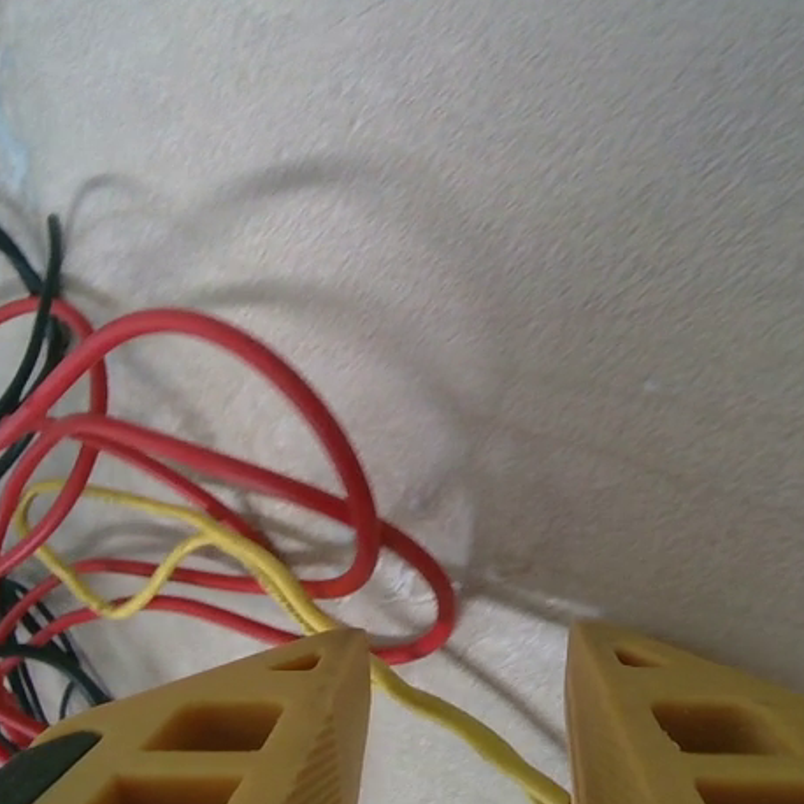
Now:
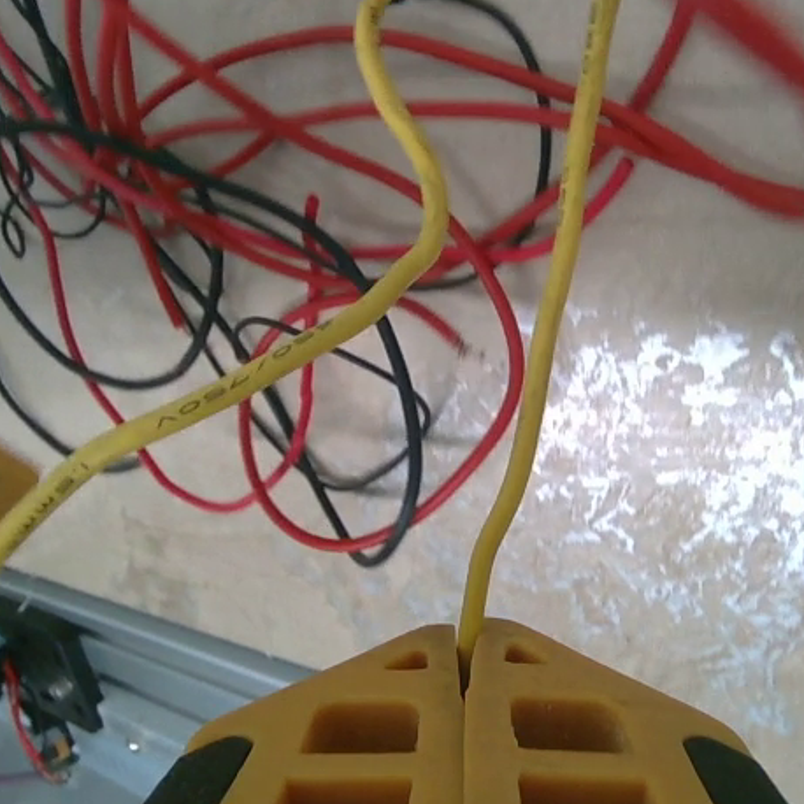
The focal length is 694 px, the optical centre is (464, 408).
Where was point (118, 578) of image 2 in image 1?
out of view
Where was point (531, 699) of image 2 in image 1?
on the gripper
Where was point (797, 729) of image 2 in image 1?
out of view
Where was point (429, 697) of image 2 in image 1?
on the gripper
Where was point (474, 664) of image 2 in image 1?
on the gripper
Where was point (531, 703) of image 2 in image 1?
on the gripper
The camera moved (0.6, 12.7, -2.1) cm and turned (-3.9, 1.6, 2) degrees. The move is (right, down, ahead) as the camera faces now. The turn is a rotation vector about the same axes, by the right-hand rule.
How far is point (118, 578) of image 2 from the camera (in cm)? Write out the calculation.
Match in image 1: out of view, so can't triangulate
Estimated depth: about 31.1 cm
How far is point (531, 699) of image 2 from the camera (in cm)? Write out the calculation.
Match in image 1: it moves with the camera, so can't triangulate
Estimated depth: about 7.1 cm
